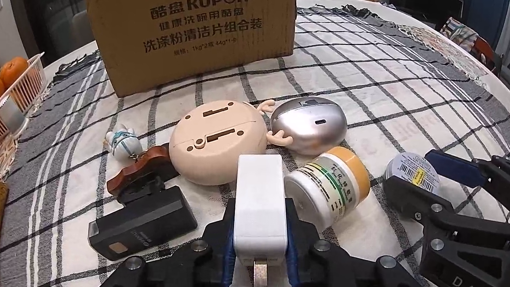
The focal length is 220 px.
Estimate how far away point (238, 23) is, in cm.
21.1
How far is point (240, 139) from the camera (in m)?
0.133
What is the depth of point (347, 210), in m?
0.113
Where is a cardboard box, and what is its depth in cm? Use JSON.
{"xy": [186, 12], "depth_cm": 18.1}
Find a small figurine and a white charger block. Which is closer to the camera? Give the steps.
Small figurine: at (124, 146), depth: about 14.7 cm
White charger block: at (259, 236), depth: about 8.4 cm
Comparison: 8.4 < 14.7
Closer: white charger block
